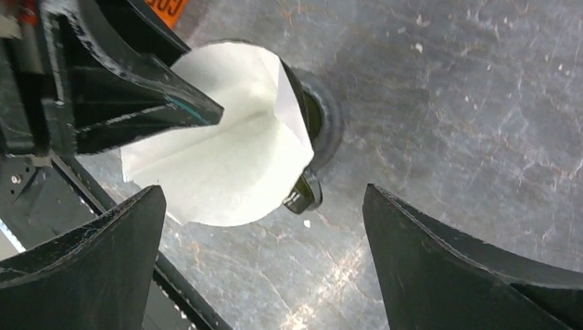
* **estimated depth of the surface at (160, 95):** 18.6 centimeters
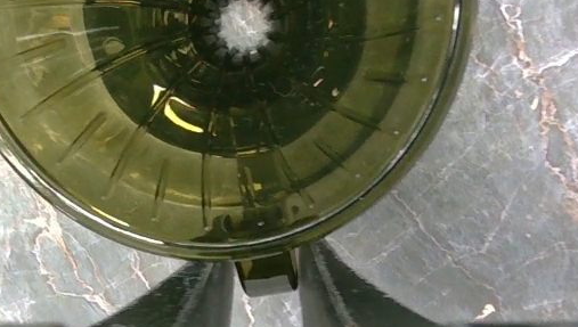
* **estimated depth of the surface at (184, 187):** 12.6 centimeters
